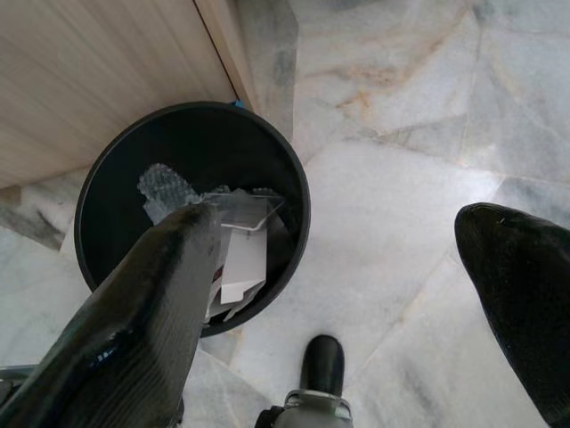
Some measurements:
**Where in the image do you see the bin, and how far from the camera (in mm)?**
column 125, row 201, 520 mm

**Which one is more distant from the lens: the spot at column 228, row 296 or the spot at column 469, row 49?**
spot at column 469, row 49

